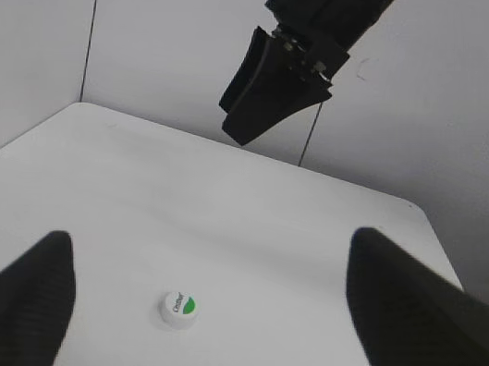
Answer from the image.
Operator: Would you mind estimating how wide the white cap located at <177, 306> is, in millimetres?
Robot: My estimate is 31 millimetres.
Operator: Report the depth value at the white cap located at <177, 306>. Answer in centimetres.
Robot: Somewhere near 38.0 centimetres.
